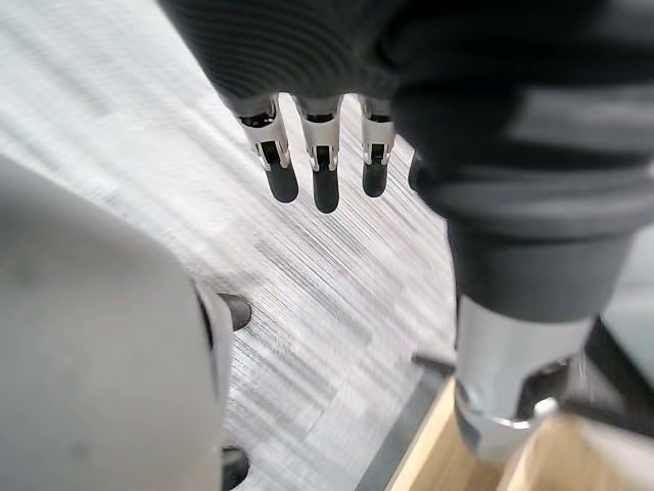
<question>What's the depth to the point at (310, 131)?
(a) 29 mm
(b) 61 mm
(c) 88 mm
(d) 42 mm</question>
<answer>(c) 88 mm</answer>
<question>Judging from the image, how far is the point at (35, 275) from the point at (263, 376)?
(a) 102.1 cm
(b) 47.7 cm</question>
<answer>(b) 47.7 cm</answer>
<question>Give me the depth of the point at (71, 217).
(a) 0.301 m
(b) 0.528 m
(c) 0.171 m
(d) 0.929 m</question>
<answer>(c) 0.171 m</answer>
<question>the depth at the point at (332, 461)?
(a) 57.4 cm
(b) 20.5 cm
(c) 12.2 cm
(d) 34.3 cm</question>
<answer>(a) 57.4 cm</answer>
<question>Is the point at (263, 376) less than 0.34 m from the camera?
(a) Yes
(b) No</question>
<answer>(b) No</answer>
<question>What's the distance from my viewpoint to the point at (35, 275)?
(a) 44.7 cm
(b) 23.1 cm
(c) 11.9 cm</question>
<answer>(c) 11.9 cm</answer>
